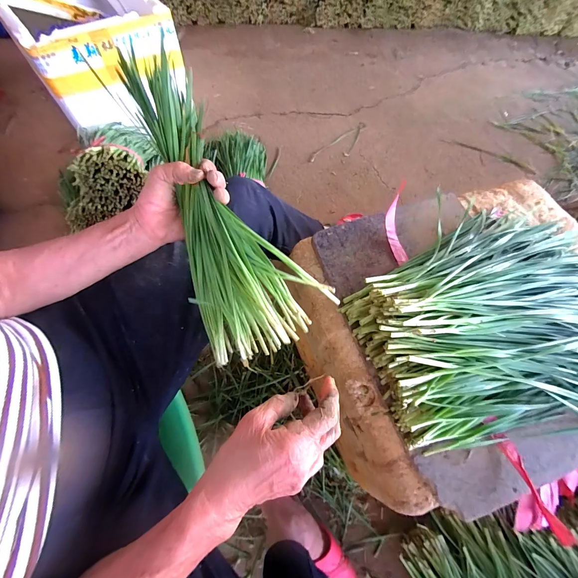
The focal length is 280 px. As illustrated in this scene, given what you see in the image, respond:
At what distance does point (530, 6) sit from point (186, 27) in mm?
1702

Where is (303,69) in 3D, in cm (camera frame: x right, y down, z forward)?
(6.6, -99.1, 125.8)

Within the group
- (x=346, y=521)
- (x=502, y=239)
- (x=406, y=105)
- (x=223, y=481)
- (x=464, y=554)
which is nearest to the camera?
(x=223, y=481)

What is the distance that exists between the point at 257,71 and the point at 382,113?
601mm

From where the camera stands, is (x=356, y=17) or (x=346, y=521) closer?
(x=346, y=521)

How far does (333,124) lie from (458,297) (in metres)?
1.047

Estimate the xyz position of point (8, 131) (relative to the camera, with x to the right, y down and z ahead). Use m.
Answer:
(-1.040, -0.582, 1.032)

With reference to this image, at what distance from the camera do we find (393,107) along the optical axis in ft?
3.840

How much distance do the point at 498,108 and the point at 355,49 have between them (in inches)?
28.34

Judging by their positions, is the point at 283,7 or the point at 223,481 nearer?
the point at 223,481

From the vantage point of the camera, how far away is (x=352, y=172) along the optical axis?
1.003 metres

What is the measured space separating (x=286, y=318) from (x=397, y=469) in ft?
0.806

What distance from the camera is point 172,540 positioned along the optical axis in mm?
218

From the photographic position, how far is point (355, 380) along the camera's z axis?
1.333 ft

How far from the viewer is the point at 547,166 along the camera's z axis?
3.455 feet

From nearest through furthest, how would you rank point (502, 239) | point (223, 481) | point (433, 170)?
1. point (223, 481)
2. point (502, 239)
3. point (433, 170)

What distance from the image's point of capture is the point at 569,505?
427mm

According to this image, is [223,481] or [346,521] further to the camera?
[346,521]

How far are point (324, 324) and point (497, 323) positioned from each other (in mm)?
223

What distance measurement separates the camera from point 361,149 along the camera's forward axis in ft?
3.442

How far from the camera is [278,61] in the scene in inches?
50.33

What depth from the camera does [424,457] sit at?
351mm

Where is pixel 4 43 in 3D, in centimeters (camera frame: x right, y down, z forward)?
(-121.5, -104.9, 119.0)
